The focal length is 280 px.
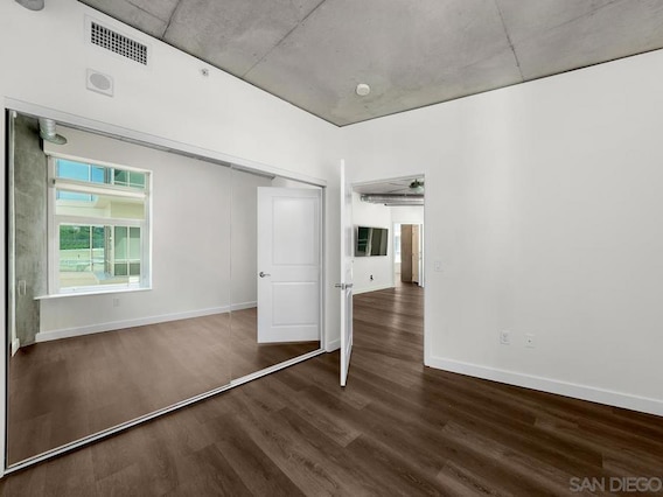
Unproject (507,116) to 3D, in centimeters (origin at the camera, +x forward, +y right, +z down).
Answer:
(277, 176, -133)

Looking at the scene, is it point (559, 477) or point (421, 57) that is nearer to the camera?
point (559, 477)

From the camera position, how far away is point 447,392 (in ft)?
8.52

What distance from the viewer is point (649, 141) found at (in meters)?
2.22

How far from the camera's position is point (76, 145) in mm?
2119

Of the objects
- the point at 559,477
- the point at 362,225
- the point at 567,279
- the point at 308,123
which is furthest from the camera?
the point at 362,225

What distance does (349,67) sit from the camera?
253cm

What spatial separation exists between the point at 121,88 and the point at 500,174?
11.0 feet

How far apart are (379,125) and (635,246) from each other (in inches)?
108

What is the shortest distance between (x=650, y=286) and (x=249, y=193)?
4.06 meters

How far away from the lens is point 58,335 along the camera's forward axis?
90.5 inches

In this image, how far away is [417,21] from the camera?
6.50ft

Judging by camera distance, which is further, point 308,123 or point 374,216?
point 374,216

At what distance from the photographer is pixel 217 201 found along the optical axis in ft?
12.2

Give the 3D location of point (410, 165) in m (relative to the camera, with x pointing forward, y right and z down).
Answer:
(3.30, 0.94, -0.99)

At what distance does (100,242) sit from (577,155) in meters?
4.23

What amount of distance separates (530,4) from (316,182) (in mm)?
2413

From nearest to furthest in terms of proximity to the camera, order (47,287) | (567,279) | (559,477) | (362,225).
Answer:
(559,477) → (47,287) → (567,279) → (362,225)

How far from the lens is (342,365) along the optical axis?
2.64 metres

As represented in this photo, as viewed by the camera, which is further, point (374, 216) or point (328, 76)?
point (374, 216)

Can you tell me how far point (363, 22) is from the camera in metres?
2.01

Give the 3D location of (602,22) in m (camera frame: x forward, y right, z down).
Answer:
(1.94, 1.92, -1.60)

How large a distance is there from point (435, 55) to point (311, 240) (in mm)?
2389
